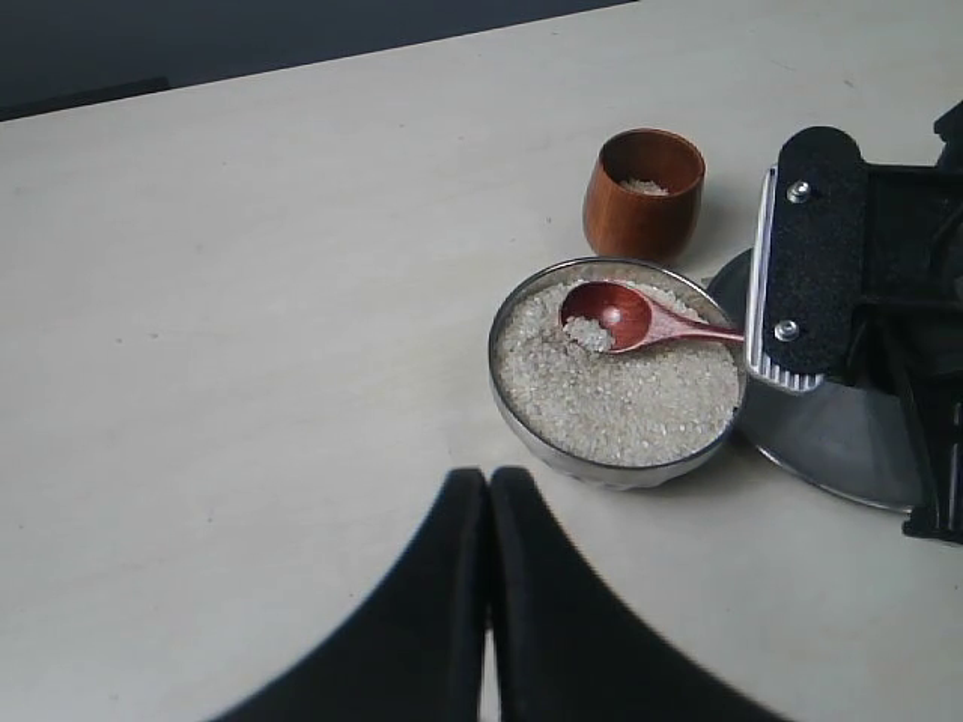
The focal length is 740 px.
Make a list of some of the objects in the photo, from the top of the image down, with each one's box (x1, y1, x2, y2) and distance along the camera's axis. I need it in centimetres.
brown cup: [582, 129, 706, 265], 47.0 cm
dark gray plate: [707, 251, 922, 511], 42.5 cm
metal bowl: [489, 257, 746, 490], 36.3 cm

